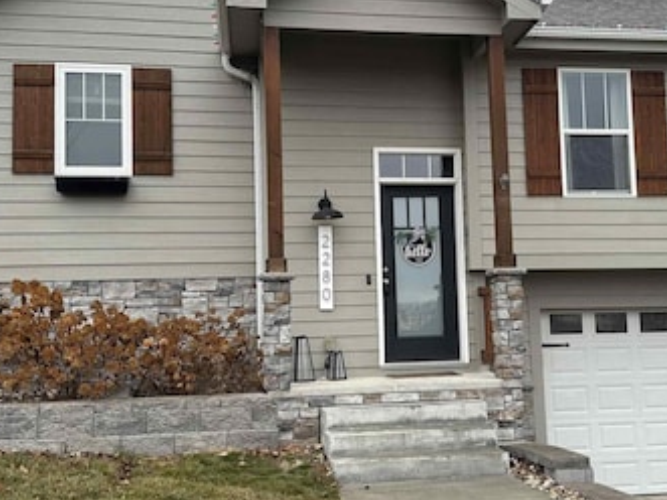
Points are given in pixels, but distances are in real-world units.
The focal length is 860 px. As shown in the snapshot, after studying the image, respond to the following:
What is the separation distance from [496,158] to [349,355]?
2.52 meters

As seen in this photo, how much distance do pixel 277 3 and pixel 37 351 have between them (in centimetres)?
371

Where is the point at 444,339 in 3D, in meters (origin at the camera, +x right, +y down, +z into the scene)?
(1.18, 0.95, 9.08)

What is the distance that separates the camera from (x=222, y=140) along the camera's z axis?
9.30 metres

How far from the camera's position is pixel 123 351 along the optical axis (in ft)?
25.4

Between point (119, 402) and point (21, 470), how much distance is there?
1050mm

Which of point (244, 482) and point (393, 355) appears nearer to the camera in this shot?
point (244, 482)

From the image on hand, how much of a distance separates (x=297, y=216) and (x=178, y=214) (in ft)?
4.06

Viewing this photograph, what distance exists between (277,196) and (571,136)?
11.5ft

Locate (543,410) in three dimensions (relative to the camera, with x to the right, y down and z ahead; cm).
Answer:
(233, 178, 940)

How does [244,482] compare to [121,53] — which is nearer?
[244,482]

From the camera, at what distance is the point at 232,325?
338 inches

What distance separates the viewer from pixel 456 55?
9302 millimetres

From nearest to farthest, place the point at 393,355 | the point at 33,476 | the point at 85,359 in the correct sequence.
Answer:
the point at 33,476, the point at 85,359, the point at 393,355

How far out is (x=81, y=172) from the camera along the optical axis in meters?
9.02

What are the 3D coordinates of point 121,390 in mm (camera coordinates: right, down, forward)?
(-1858, 1241, 7879)

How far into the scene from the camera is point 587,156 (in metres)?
9.25

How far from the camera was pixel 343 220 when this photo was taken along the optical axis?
9043 mm

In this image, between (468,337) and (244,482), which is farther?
(468,337)

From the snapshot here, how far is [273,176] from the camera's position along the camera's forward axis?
7.80 metres

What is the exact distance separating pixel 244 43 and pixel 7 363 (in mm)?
3745

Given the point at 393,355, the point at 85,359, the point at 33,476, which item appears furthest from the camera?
the point at 393,355

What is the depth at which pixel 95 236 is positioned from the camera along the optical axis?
29.6 ft
